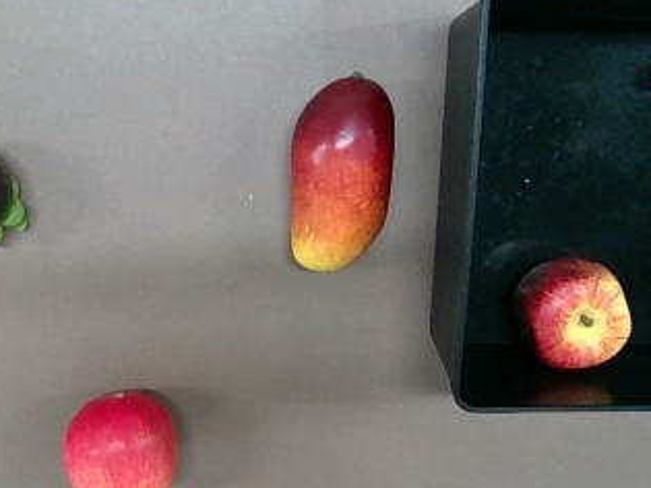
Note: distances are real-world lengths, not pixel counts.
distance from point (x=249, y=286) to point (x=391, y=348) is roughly 4.3 inches
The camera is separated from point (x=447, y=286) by 20.2 inches.
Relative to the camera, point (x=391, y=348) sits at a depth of 22.4 inches.
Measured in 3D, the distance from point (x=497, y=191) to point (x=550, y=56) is 3.6 inches.
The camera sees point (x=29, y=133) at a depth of 20.0 inches.
